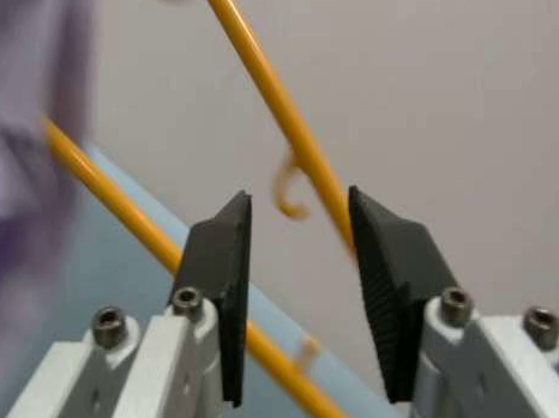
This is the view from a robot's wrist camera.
Prompt: Estimate the camera's range to the spot at <134, 288>. Use mm. Roughly is fine. Just the number.
Response: 590

Prompt: Compute the norm of the vector from the spot at <134, 288> to the spot at <310, 101>. Use mm. Roughly is fine. Just the number.
Response: 353

Prompt: How far does the camera sit from the spot at <100, 297>? Use mm. Roughly is fine. Just the number.
Response: 594

Prompt: How far off is the spot at <488, 191> from whoever took this picture? Use mm. Roughly is fine. Just the number.
Response: 608

Prompt: i need the depth for the spot at <493, 90>
Use mm. Roughly is fine. Just the number.
Response: 607

Prompt: what depth is the spot at <407, 71> at
Use mm. Roughly is fine. Just the number.
Response: 618

Prompt: From this vantage point, how far off is the spot at <310, 101>? Use mm. Roughly is fine. Just the number.
Response: 631

Prompt: What is the direct line distance between the spot at <407, 71> and the spot at <100, 297>? Use mm. Roughly is fine. Just the number.
Response: 548

